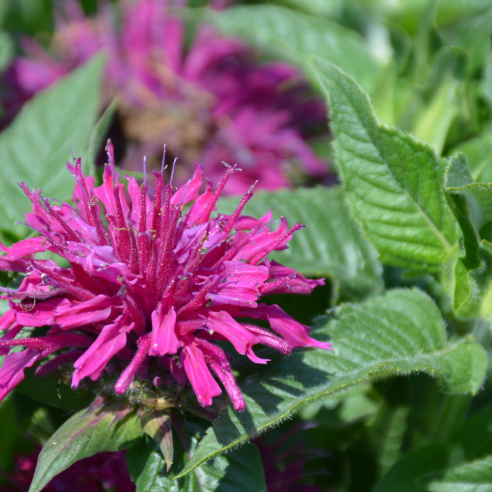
So how far away from us is the green leaf near 349,364 in this picture? Measure in centimeters. 15
